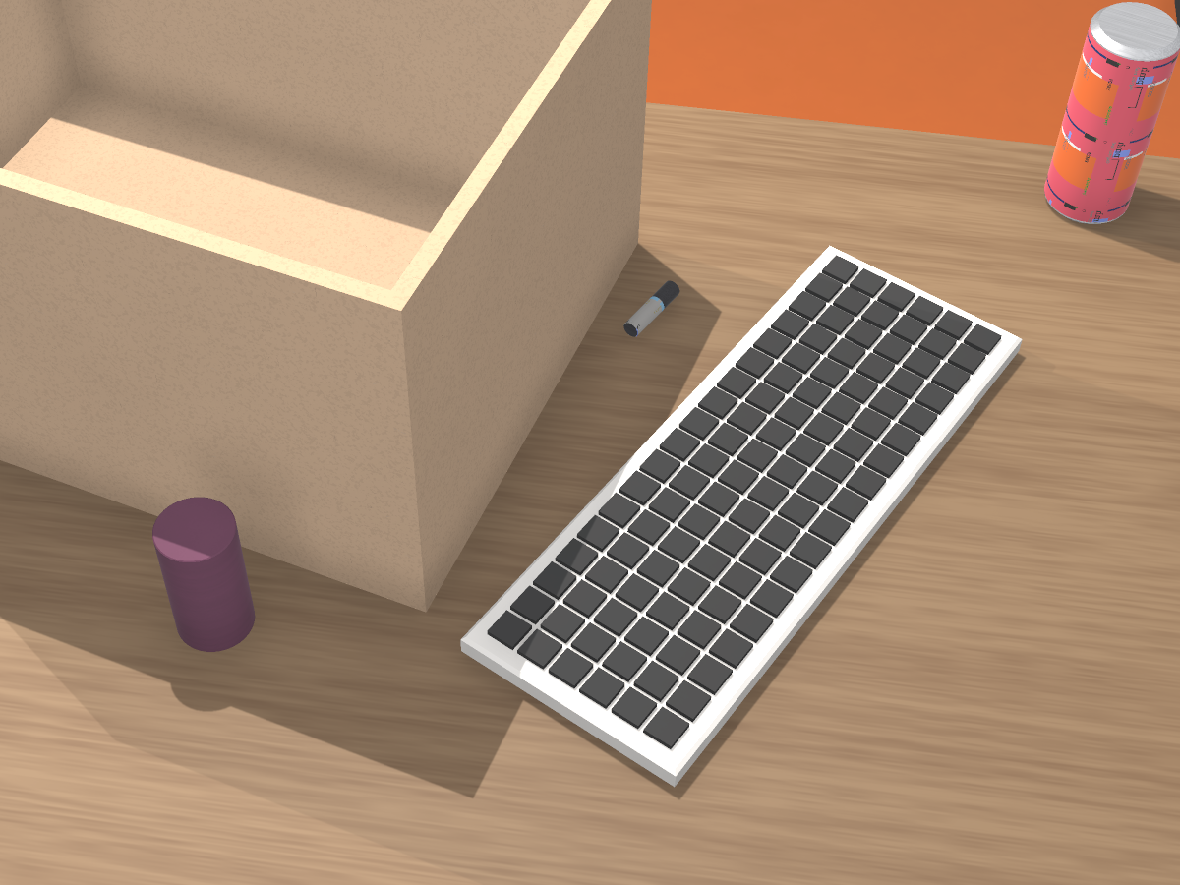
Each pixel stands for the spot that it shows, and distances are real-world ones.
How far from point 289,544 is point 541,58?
311 millimetres

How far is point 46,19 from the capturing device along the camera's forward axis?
1133 mm

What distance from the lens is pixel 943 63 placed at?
8.804 ft

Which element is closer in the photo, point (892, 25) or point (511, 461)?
point (511, 461)

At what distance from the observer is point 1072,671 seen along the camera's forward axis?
913mm

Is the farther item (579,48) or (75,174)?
(75,174)

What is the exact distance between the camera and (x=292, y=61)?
1.10 m

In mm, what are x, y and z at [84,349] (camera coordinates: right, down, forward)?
(-245, -45, 877)

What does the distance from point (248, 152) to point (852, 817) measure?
1.900 ft

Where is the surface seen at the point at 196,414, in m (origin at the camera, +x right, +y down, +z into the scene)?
(-0.192, -0.014, 0.879)

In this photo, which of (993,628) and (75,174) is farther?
(75,174)

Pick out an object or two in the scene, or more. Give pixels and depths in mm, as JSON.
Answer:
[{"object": "keyboard", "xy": [740, 512], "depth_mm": 953}, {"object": "battery", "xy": [651, 309], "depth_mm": 1059}]

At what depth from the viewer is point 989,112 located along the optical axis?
261.2cm

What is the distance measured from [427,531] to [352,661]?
0.08 m

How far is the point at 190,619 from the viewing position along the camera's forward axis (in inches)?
35.00

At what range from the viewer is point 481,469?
94.3cm

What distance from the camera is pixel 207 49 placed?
3.680 ft

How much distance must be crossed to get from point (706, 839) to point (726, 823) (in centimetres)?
1.3
